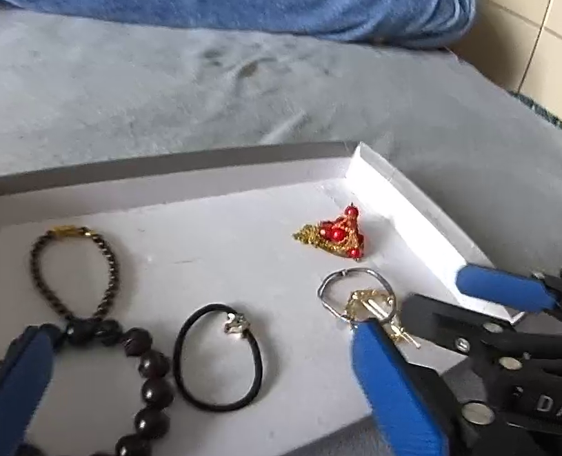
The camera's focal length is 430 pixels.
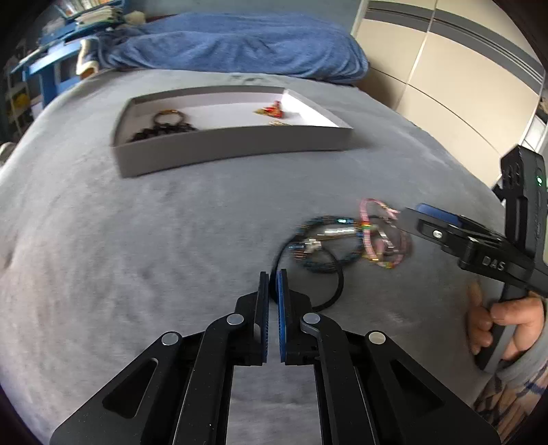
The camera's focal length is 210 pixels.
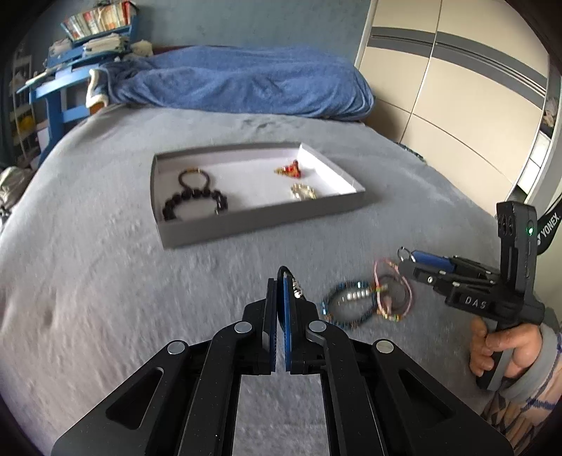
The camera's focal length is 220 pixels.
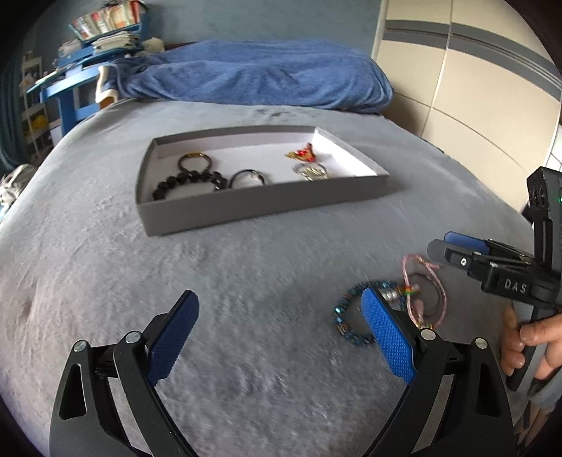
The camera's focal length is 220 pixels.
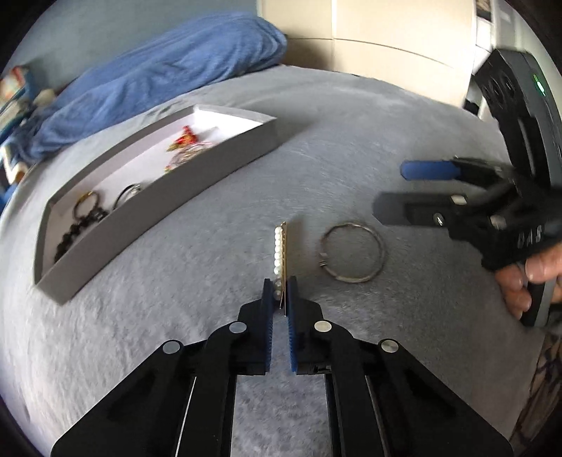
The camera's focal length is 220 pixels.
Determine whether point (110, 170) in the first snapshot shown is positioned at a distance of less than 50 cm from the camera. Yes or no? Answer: Yes
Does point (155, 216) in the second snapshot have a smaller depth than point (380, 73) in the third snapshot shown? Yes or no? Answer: Yes
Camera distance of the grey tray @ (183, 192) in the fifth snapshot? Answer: 17.1 cm
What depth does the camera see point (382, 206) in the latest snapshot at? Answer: 10.8 cm
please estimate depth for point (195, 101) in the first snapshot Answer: 40.9 cm
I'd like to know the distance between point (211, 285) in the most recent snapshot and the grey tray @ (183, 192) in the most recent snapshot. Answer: 9.1 cm
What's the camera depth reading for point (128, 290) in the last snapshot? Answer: 12.4 cm
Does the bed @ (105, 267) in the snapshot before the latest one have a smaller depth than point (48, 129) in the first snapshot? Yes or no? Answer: Yes
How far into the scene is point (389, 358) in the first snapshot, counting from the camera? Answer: 9.9 cm
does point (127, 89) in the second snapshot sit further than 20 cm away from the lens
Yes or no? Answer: Yes
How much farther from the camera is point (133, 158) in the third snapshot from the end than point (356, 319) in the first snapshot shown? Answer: 11.0 cm
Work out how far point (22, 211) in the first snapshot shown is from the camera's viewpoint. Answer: 22.1 cm
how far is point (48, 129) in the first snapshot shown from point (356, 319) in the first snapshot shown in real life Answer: 28.9 cm
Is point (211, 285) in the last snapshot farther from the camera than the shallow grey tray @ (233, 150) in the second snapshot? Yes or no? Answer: No
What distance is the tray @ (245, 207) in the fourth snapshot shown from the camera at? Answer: 19.3 cm
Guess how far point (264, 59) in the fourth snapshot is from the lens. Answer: 78.9 cm
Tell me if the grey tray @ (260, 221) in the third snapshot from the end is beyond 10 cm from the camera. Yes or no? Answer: Yes
